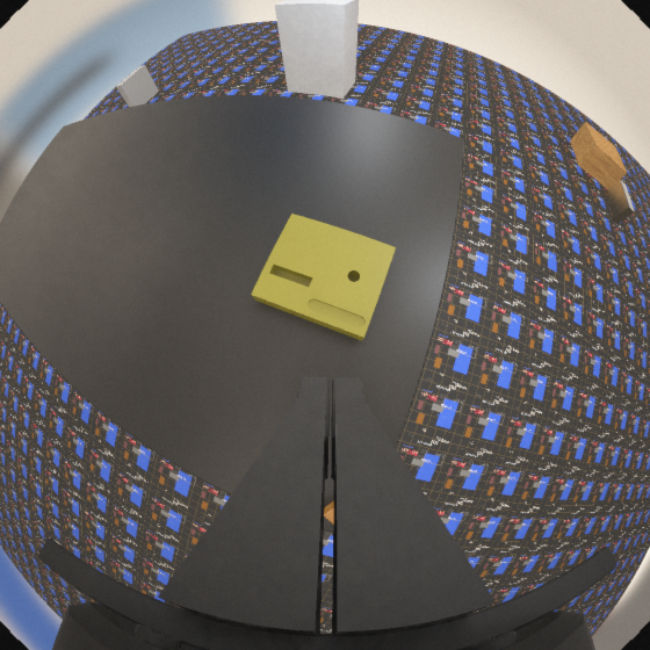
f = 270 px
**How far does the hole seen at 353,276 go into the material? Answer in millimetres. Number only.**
17

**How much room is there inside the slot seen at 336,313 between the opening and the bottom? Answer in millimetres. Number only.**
4

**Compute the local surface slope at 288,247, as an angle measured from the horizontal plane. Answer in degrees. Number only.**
0

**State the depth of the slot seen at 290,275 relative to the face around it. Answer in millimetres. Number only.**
13

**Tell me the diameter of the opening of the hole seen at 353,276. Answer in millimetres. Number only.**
15

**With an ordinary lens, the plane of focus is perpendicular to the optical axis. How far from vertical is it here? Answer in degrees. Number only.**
78

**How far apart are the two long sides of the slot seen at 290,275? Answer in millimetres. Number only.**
13

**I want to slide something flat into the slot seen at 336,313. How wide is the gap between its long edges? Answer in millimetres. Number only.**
15

